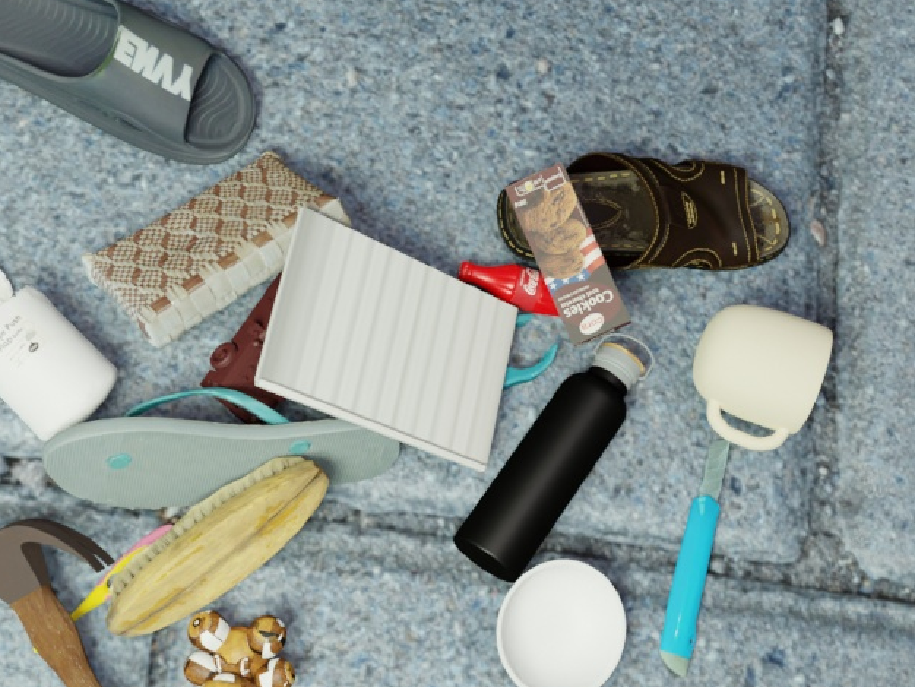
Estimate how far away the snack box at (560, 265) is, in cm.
109.9
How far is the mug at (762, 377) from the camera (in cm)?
113.1
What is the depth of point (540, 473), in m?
1.06
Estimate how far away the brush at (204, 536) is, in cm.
100.4
